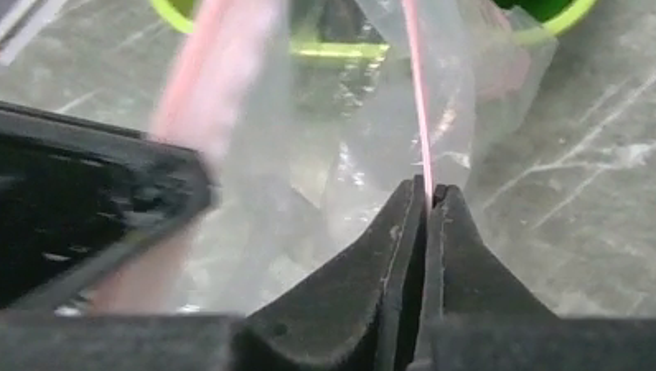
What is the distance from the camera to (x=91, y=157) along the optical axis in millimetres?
138

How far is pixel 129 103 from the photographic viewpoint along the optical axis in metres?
0.506

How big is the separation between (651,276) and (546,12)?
6.68 inches

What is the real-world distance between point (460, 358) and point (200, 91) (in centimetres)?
12.9

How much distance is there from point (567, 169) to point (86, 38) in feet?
1.120

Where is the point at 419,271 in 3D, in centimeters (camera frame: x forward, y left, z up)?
(10.2, -1.3, -1.2)

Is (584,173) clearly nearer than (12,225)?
No

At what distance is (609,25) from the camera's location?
44.7cm

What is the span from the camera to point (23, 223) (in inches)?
5.30

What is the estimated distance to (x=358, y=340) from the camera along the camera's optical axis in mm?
72

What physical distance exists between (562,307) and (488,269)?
0.345 metres

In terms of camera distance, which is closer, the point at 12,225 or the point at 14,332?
the point at 14,332

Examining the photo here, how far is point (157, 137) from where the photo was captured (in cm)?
15.3

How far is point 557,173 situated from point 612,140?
41mm

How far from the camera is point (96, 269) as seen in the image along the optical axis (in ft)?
0.457

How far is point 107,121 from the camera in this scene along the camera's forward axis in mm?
506

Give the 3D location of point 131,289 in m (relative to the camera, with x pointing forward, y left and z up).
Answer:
(0.152, 0.038, -0.020)

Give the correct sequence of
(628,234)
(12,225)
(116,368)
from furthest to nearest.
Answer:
1. (628,234)
2. (12,225)
3. (116,368)

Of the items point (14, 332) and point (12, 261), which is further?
point (12, 261)

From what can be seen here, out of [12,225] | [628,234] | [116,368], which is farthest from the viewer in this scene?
[628,234]

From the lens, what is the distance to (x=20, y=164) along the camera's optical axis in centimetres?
13.3

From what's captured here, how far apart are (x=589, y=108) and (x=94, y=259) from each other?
369 mm

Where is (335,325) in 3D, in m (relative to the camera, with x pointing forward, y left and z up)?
(0.080, -0.001, -0.015)
